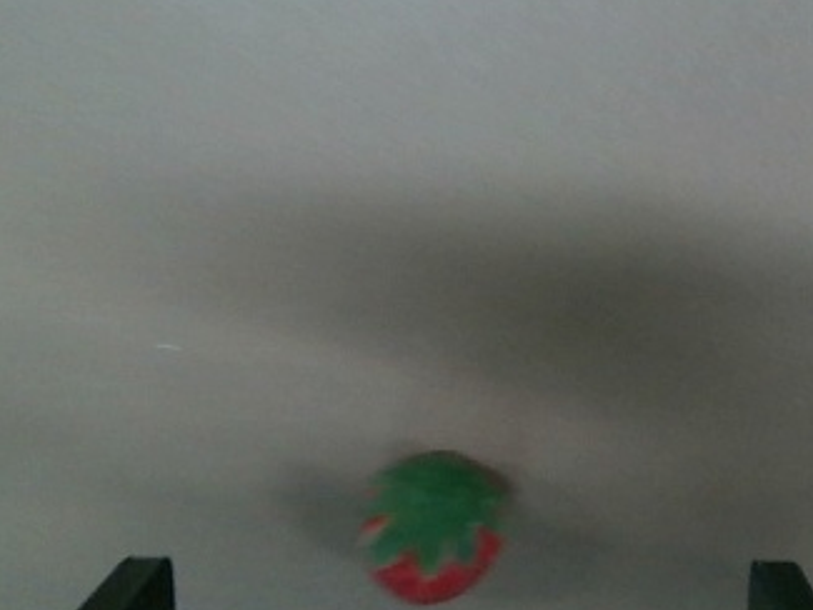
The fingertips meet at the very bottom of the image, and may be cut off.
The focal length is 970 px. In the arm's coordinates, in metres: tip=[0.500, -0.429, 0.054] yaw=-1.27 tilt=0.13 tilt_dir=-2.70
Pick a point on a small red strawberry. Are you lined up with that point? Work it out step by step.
Small red strawberry: pixel (434, 526)
Where the gripper would land: (475, 433)
Error right in the picture ≈ -0.008 m
Error up in the picture ≈ -0.010 m
Picture right, in the arm's axes = (cos(yaw), sin(yaw)) = (cos(-1.27), sin(-1.27)) = (0.296, -0.955)
Picture up, in the arm's axes = (-sin(yaw), cos(yaw)) = (0.955, 0.296)
Move = error right × picture right + error up × picture up = -0.008 × (0.296, -0.955) + (-0.010) × (0.955, 0.296) = (-0.012, 0.005) m
New position = tip + move = (0.500, -0.429) + (-0.012, 0.005) = (0.488, -0.424) m
Length of the move = √((-0.012)² + 0.005²) = 0.013 m
Lined up (within 0.02 m)? 0.013 < 0.02, so yes
